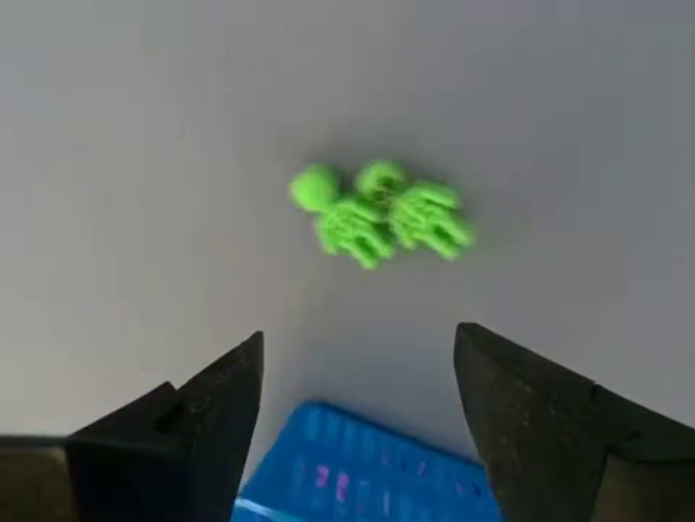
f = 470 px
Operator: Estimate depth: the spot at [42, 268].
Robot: Roughly 18 centimetres.
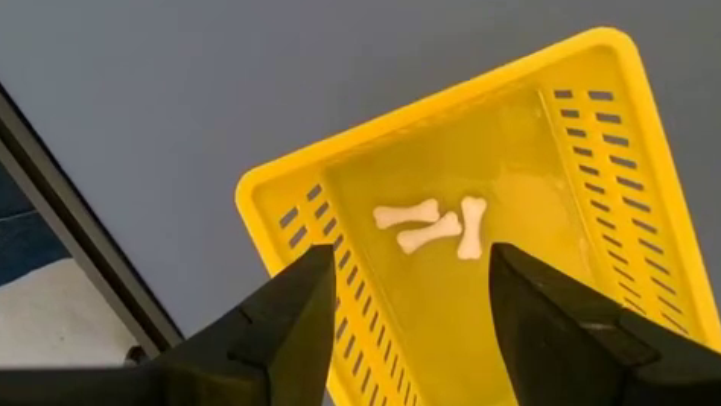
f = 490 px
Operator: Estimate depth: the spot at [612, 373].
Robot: Roughly 6 centimetres.
